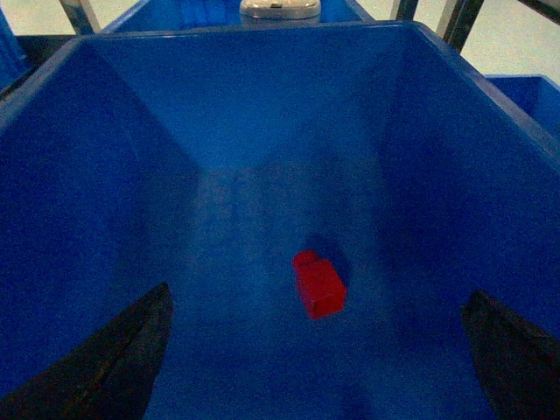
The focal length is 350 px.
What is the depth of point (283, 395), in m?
0.272
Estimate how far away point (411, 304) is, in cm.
32.3
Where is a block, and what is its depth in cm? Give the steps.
Position in the image: (318, 285)
Opposite edges: (304, 250), (332, 313)
Size in pixels = √((332 - 304)² + (313 - 250)²) = 69 px
Physical size ≈ 6.3 cm
Distance = focal length · physical size / size in pixels = 350 · 6.3 / 69 = 32.0 cm
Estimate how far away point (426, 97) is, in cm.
33.6
